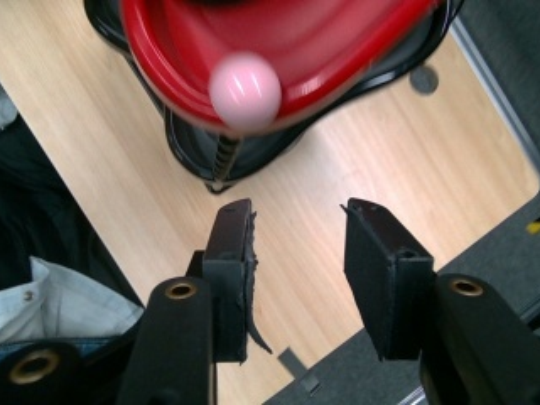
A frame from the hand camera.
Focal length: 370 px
> Tell me if the pink ball knob would slide into a 0.066 m opening without touching the sides.
Yes
> what is distance of the pink ball knob to the camera
Give it in m.
Roughly 0.154 m
